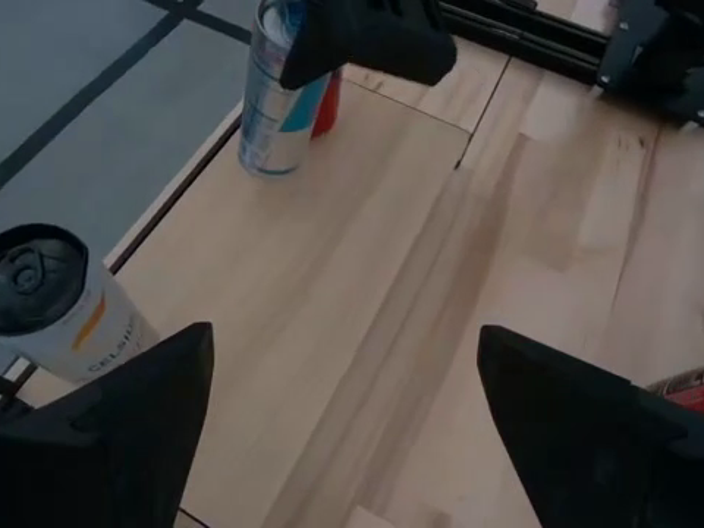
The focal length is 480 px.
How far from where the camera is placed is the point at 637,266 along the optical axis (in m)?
0.477

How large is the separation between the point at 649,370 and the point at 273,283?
0.332 m

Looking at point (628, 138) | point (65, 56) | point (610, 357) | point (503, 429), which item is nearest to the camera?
point (503, 429)

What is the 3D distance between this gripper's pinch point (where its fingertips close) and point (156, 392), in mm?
52

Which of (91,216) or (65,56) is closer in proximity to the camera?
(91,216)

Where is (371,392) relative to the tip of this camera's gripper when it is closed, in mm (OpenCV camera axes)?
(14, 85, 280)

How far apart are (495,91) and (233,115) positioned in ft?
1.004

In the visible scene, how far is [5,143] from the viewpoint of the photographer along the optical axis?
1.446m

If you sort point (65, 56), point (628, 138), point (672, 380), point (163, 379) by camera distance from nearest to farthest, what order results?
1. point (163, 379)
2. point (672, 380)
3. point (628, 138)
4. point (65, 56)

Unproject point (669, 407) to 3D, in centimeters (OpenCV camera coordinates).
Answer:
(4.8, 2.2, 7.5)

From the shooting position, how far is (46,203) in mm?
1356

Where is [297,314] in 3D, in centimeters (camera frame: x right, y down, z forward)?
(-4.3, 3.9, 36.7)

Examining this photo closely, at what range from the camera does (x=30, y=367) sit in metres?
0.342

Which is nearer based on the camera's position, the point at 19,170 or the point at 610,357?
the point at 610,357

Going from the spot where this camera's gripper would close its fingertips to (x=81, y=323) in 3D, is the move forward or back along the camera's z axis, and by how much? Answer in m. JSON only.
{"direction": "forward", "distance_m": 0.092}

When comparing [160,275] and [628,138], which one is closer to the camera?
[160,275]

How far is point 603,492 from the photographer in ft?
0.245

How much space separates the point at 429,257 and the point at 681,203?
0.285m

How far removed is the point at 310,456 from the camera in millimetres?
361

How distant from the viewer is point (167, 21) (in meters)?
1.792

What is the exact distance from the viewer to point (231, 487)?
0.305 m

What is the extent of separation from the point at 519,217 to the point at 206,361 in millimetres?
447

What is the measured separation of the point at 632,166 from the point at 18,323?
580mm

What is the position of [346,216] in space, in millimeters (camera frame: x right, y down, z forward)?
(-5, -41, 413)

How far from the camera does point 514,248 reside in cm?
47.1

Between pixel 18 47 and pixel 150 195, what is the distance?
0.891 m

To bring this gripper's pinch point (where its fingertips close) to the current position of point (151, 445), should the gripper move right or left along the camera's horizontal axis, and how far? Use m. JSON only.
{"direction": "left", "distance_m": 0.031}
